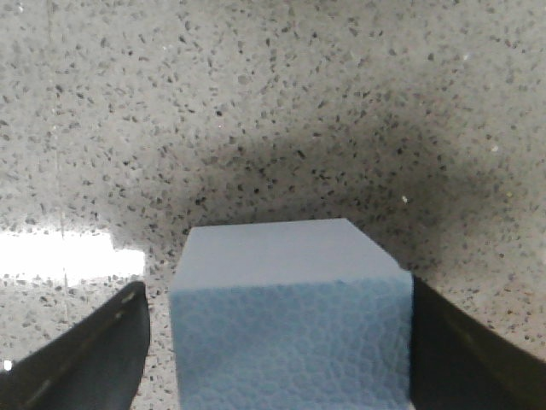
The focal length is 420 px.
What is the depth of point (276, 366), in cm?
10.3
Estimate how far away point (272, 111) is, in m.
0.154
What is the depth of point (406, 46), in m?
0.155
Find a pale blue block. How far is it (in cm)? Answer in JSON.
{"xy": [291, 312], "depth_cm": 10.1}
